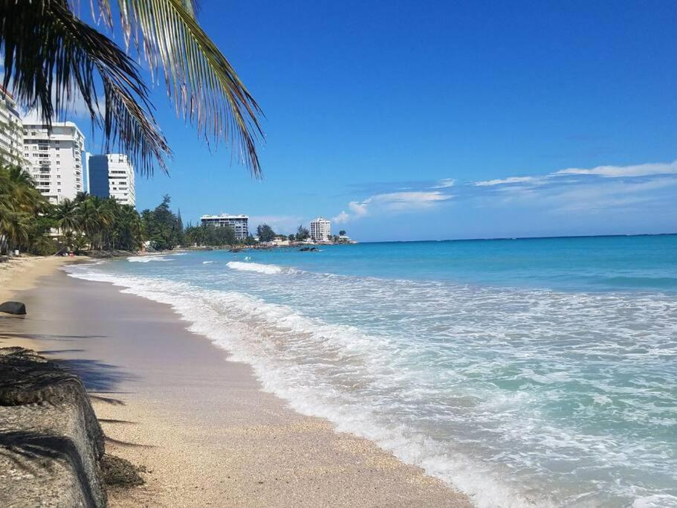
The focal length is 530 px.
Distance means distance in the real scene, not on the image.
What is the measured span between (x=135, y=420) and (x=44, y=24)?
3.11 m

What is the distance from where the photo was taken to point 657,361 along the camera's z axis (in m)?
6.70

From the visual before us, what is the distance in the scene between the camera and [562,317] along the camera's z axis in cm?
1086

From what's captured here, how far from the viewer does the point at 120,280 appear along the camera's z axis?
2657 cm

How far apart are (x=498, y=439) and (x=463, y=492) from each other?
1008 mm

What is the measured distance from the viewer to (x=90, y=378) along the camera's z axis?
6.19 meters

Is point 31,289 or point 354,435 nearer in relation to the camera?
point 354,435

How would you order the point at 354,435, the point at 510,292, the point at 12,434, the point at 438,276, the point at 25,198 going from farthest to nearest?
the point at 25,198, the point at 438,276, the point at 510,292, the point at 354,435, the point at 12,434

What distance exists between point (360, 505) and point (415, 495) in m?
0.39

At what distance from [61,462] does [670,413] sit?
194 inches

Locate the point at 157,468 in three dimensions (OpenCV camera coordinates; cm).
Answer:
(-119, 142, 355)

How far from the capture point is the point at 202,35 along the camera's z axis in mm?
2746

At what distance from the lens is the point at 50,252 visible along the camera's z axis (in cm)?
6356

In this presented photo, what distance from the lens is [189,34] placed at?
2755mm

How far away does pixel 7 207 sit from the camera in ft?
95.5

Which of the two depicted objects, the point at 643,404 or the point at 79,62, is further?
the point at 643,404

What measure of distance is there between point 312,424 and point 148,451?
1.44 m

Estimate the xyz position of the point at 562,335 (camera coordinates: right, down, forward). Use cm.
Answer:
(377, 136, 884)

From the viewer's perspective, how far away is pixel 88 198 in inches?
2892

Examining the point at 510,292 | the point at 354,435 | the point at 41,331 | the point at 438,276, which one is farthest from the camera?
the point at 438,276

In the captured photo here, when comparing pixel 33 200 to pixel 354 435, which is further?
pixel 33 200

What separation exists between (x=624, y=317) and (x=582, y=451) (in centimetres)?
778

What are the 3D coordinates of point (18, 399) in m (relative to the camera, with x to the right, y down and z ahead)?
(-1.78, 0.81, 3.00)
